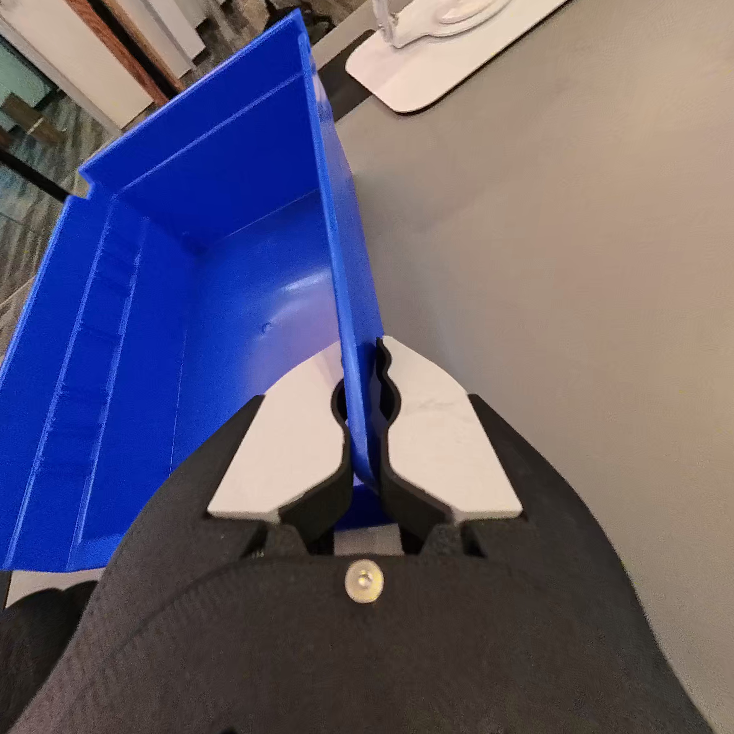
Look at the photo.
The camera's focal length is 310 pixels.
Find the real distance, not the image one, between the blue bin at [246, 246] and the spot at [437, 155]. 187 millimetres.
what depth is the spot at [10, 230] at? 3197 millimetres.
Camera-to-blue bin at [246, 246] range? 296 millimetres.
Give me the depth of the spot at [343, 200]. 154 millimetres.
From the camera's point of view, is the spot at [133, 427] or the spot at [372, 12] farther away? The spot at [372, 12].
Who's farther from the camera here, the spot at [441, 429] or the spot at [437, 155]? The spot at [437, 155].
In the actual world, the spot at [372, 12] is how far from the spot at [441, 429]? 528 millimetres.
